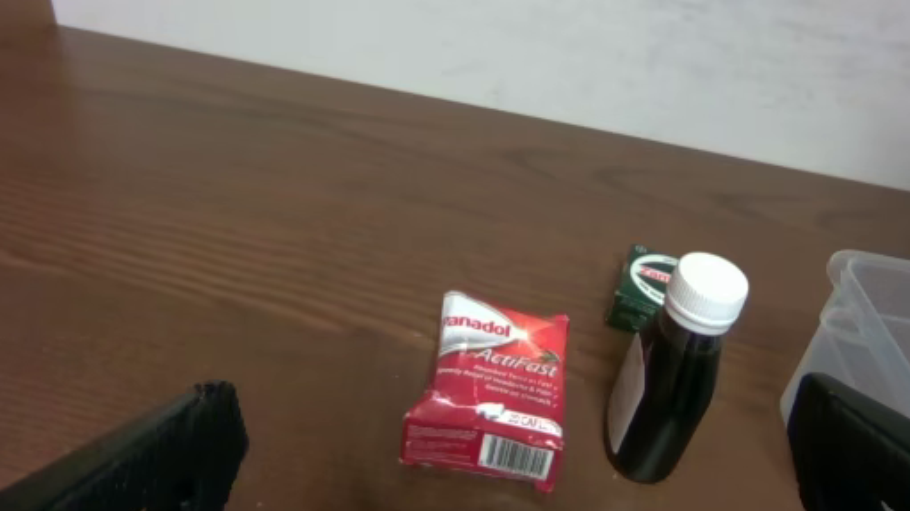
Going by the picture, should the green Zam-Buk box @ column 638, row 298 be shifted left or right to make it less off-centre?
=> left
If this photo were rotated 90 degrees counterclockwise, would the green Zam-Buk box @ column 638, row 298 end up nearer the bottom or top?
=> top
